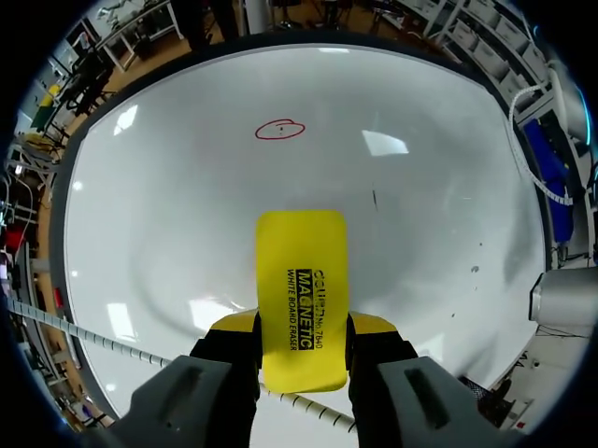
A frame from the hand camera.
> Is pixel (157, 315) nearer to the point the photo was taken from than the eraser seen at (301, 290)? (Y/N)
N
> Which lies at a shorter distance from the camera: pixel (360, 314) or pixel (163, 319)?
Pixel (360, 314)
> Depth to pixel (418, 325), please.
14.0 cm
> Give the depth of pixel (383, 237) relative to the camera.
15.0 cm
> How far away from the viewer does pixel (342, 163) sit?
15.7 cm
